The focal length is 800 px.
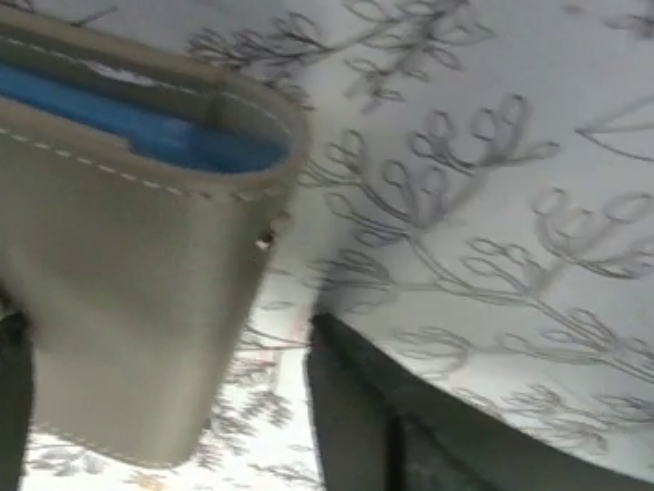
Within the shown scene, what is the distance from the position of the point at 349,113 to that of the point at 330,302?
0.151ft

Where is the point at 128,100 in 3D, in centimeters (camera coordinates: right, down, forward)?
(-2.7, -1.9, 10.5)

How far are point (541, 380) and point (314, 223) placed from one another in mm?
54

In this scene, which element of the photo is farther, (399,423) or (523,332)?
(523,332)

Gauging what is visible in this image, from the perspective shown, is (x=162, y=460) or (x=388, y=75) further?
(x=162, y=460)

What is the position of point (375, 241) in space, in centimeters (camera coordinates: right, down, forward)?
(0.7, -0.1, 13.0)

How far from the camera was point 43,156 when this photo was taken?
0.321 feet

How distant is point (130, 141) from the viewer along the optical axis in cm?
10.1

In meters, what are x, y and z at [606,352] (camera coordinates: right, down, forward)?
(0.045, 0.018, 0.143)

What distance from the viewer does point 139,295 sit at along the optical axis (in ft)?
0.394

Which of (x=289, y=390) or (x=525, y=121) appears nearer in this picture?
(x=525, y=121)

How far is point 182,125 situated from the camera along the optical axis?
0.105 m

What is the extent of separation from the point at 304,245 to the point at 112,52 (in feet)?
0.156

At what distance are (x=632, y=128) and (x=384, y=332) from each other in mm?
61

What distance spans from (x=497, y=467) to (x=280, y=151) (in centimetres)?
4.6

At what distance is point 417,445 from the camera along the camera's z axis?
88 millimetres

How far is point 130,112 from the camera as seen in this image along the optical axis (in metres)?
0.104

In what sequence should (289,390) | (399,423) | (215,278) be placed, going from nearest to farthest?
(399,423) → (215,278) → (289,390)

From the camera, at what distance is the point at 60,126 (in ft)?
0.314

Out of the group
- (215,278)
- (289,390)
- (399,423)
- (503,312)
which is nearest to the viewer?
(399,423)

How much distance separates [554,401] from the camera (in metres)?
0.158

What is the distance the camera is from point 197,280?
11.5cm

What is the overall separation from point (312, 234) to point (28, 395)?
0.186 ft
